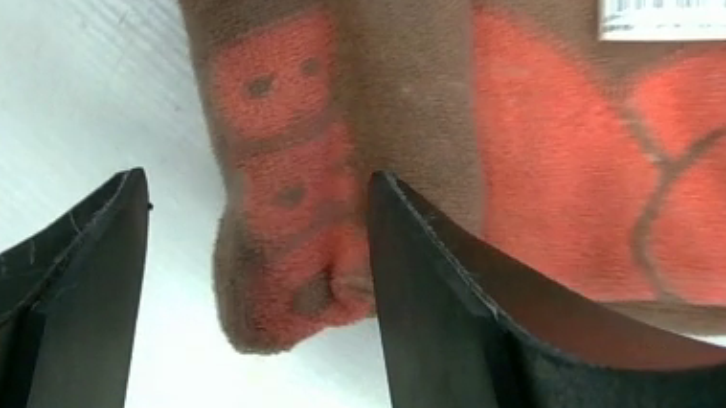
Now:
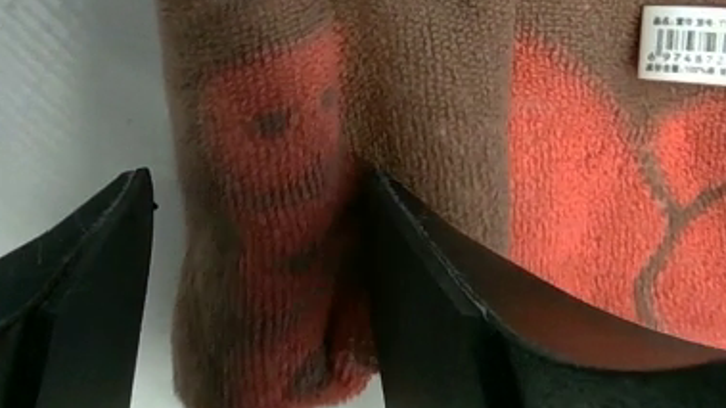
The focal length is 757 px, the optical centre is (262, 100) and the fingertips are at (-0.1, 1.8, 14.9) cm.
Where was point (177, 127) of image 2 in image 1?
[201, 97]
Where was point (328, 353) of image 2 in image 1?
[328, 280]
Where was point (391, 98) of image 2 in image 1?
[365, 66]
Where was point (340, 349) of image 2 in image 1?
[337, 277]
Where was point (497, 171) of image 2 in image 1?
[456, 120]
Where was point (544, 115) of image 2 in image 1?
[520, 79]
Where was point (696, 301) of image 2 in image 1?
[693, 247]
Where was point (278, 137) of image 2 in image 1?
[263, 97]
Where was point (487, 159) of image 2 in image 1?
[445, 110]
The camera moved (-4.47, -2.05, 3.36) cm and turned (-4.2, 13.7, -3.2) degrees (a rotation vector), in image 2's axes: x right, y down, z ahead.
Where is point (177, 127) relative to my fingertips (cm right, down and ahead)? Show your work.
In image 1: (201, 97)
Lens distortion: small
Corrected for the turn = (201, 97) rotated by (4.2, -13.7, 3.2) degrees = (13, 31)
Disparity in x = 13 - 177 = -164 px
Pixels from centre = 13 - 262 = -249 px
Depth = (focal length * move right - pixels from centre * move ahead) / disparity = (757 * (-4.47) - (-249) * 3.36) / (-164) = (-3383.79 - (-836.64)) / (-164) = -2547.15 / (-164) = 15.5 cm
Right of the camera = (x - centre x) * depth / focal length = (177 - 262) * 15.5 / 757 = -1.7 cm
Down from the camera = (y - centre y) * depth / focal length = (127 - 100) * 15.5 / 757 = 0.6 cm
Offset = (right, down, depth) - fingertips = (-1.7, 0.6, 15.5) - (-0.1, 1.8, 14.9) = (-1.6, -1.2, 0.6) cm
Between the fingers? maybe
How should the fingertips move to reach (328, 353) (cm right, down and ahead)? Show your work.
In image 1: (328, 280)
Lens distortion: small
Corrected for the turn = (328, 280) rotated by (4.2, -13.7, 3.2) degrees = (138, 222)
Disparity in x = 138 - 328 = -190 px
Pixels from centre = 138 - 262 = -124 px
Depth = (focal length * move right - pixels from centre * move ahead) / disparity = (757 * (-4.47) - (-124) * 3.36) / (-190) = (-3383.79 - (-416.64)) / (-190) = -2967.15 / (-190) = 15.6 cm
Right of the camera = (x - centre x) * depth / focal length = (328 - 262) * 15.6 / 757 = 1.4 cm
Down from the camera = (y - centre y) * depth / focal length = (353 - 100) * 15.6 / 757 = 5.2 cm
Offset = (right, down, depth) - fingertips = (1.4, 5.2, 15.6) - (-0.1, 1.8, 14.9) = (1.5, 3.4, 0.7) cm
Between the fingers? no
